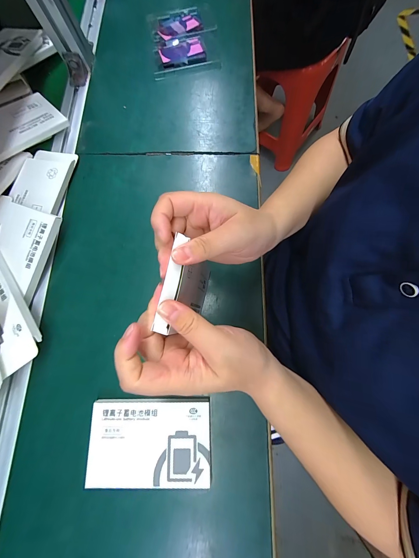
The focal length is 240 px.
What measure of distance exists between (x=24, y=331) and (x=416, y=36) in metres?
2.01

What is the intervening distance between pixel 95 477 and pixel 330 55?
3.642ft

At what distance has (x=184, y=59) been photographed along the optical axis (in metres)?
0.39

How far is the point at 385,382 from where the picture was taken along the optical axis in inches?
7.93

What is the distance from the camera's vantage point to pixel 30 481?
1.023 feet

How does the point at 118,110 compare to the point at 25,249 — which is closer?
the point at 25,249

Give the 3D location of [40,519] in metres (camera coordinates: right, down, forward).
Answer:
(-0.186, 0.256, 0.306)

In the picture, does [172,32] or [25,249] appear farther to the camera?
[172,32]

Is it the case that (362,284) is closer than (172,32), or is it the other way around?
(362,284)

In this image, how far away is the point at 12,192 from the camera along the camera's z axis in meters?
0.35

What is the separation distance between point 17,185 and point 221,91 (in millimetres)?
366

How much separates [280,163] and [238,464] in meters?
1.11

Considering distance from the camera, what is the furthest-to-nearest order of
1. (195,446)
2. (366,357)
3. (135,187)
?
(135,187) → (195,446) → (366,357)

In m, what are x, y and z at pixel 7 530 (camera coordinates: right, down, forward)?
(-0.218, 0.263, 0.304)

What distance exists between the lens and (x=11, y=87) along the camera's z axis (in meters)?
0.36

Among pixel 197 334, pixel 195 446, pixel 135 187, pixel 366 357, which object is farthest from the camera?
pixel 135 187

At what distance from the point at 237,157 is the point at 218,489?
1.419 feet

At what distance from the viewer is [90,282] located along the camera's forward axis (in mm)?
340

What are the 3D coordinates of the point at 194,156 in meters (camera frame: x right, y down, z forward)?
(-0.025, -0.203, 0.366)

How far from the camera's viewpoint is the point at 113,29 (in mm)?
425

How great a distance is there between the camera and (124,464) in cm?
30.0

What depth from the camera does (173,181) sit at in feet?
1.20

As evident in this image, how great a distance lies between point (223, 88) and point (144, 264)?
0.34 m
